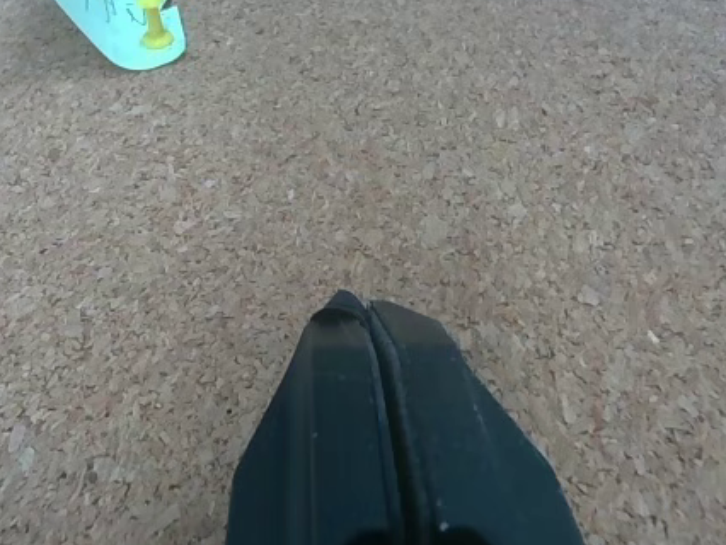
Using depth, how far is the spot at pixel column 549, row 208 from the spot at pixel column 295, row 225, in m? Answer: About 0.047 meters
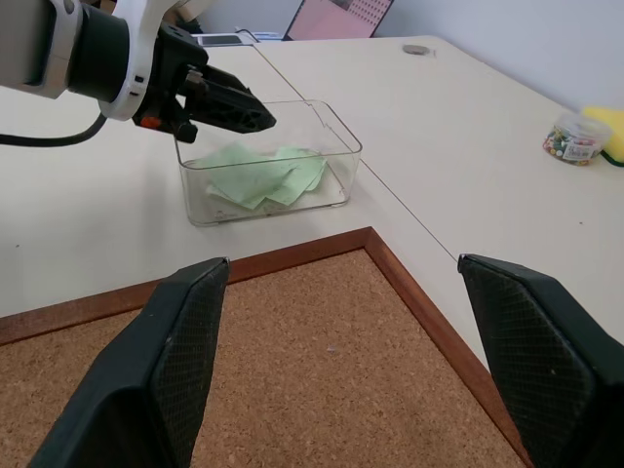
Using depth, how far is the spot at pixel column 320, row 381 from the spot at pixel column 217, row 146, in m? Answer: About 0.251 meters
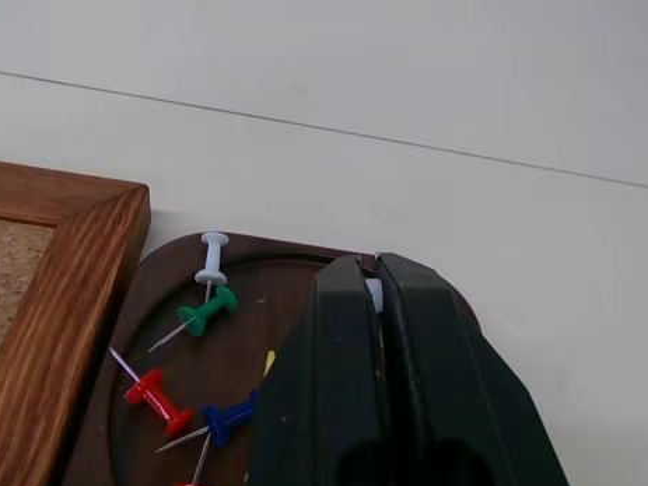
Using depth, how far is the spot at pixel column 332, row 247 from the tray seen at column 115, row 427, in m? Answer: About 0.083 meters
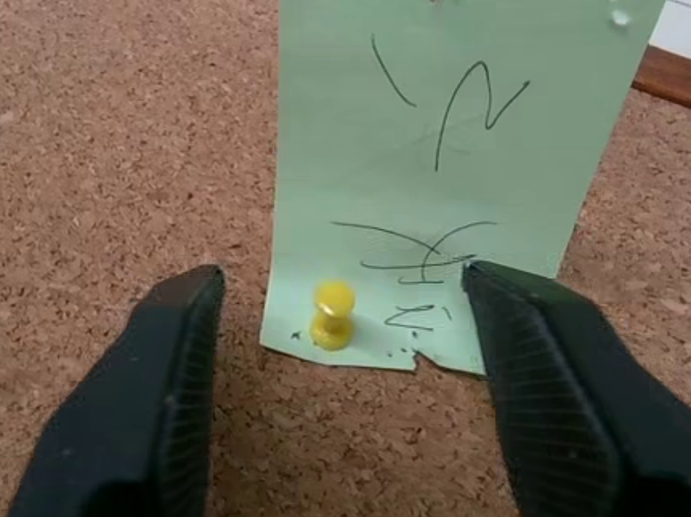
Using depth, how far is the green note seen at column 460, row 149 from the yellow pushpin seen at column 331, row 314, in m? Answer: About 0.035 meters
